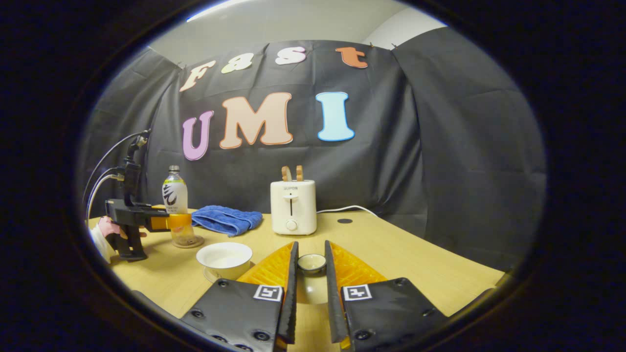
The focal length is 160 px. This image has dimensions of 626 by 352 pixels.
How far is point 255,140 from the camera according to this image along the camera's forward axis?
2.429 ft

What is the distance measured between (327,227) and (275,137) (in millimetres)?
534

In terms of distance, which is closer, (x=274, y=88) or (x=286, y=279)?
(x=286, y=279)

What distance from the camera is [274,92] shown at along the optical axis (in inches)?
29.60

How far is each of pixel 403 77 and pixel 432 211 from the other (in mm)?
898

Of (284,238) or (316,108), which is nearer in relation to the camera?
(284,238)

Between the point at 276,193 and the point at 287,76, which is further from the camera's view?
the point at 287,76

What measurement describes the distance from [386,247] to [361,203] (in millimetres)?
412

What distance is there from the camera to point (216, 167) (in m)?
0.71

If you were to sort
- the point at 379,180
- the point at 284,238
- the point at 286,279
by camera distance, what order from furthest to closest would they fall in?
the point at 379,180 → the point at 284,238 → the point at 286,279

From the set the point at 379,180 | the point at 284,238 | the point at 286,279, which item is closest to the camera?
the point at 286,279

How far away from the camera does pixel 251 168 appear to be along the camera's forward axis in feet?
2.44

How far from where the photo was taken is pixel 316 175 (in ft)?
2.43

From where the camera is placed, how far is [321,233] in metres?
0.46

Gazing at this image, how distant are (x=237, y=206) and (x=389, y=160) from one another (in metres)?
0.80

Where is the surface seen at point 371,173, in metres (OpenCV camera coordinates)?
(0.267, -0.029, 0.696)

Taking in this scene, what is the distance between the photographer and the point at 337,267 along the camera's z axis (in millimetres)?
96

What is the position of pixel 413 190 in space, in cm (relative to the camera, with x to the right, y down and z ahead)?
(48.1, 6.4, 66.4)

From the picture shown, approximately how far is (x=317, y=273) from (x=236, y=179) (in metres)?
0.74

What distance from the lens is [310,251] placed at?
33.6cm

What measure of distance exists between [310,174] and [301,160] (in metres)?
0.09

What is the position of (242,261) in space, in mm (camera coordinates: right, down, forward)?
(-102, 134, 182)

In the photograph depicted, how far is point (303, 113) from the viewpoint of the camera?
757 millimetres
